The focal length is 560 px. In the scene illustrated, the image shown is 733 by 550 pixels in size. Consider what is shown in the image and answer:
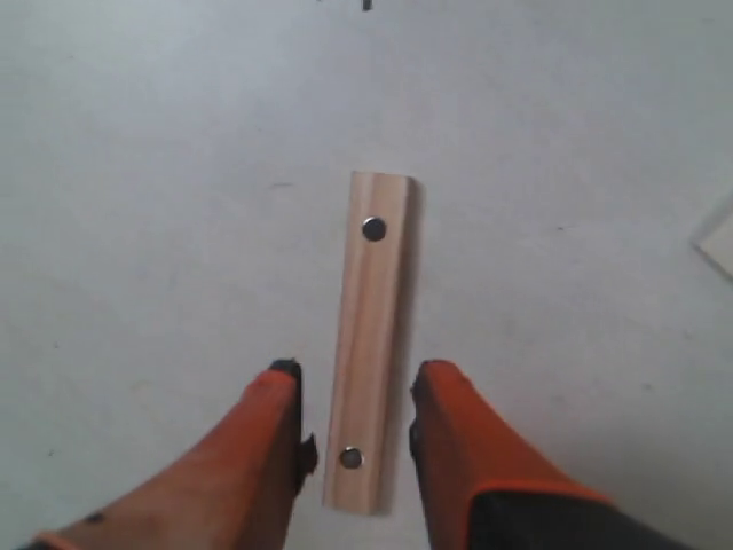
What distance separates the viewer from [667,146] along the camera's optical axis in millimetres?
158

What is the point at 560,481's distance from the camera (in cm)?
7.5

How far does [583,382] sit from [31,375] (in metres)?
0.184

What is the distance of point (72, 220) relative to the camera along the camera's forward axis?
0.190m

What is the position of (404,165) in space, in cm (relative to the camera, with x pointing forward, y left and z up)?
(17.0, -1.2, 2.6)

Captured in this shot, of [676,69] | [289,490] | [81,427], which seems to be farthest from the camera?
[81,427]

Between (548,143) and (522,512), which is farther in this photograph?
(548,143)

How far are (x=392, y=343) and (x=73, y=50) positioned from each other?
138 mm

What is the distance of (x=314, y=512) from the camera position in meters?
0.187

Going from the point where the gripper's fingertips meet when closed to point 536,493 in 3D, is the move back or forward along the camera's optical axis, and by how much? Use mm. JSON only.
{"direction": "back", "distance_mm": 48}

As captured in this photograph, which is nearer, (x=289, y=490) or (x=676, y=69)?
(x=289, y=490)

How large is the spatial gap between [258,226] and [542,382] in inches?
3.91

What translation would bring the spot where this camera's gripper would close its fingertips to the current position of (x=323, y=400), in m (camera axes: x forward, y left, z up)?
(0.062, 0.013, -0.016)

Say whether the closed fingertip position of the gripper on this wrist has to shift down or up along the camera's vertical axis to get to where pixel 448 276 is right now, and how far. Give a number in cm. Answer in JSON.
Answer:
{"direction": "up", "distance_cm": 2.4}

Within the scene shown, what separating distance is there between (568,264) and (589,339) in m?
0.023

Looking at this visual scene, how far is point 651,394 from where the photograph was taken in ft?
0.541

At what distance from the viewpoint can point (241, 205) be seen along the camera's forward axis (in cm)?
18.0

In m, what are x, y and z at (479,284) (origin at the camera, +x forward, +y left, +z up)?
(0.170, -0.034, -0.010)

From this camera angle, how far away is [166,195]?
0.183 meters

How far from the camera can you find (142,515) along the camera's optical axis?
0.063 m

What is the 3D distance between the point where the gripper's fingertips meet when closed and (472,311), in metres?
0.062

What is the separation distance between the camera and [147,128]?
182 millimetres

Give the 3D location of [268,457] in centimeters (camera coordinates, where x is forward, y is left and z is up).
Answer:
(8.2, 1.4, -3.0)

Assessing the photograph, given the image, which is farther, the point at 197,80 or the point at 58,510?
the point at 58,510

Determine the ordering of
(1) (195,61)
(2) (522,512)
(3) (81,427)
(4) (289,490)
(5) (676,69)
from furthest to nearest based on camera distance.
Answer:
(3) (81,427)
(1) (195,61)
(5) (676,69)
(4) (289,490)
(2) (522,512)

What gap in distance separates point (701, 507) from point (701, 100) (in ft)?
0.381
